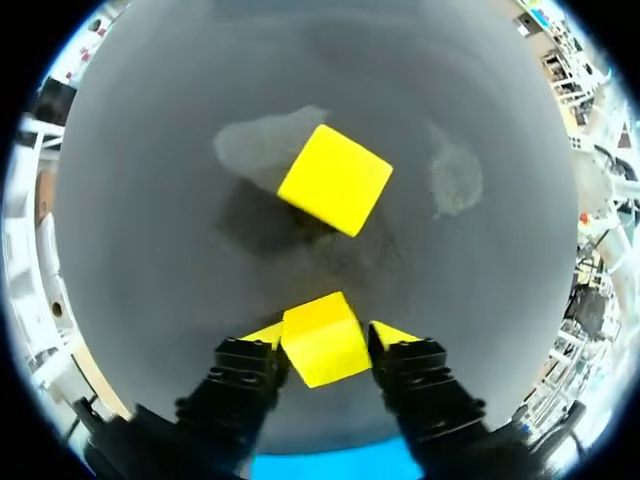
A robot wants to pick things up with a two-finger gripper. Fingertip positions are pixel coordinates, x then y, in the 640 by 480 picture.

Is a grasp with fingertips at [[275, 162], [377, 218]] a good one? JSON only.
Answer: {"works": true}

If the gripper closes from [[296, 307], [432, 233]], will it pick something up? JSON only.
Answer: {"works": false, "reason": "misses"}

